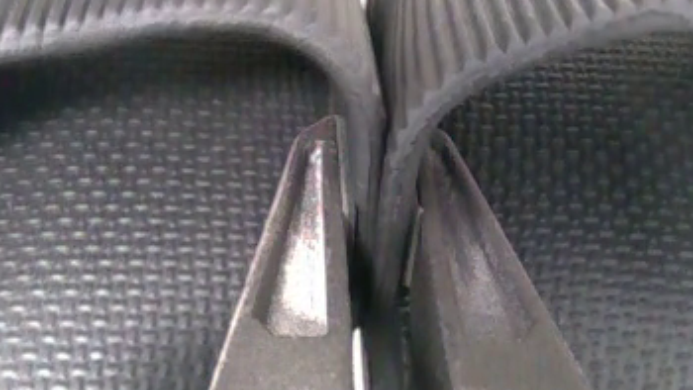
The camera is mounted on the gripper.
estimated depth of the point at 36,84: 0.133 metres
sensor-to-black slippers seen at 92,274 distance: 0.115 metres
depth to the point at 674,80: 0.135 metres
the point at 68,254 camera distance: 0.116 metres
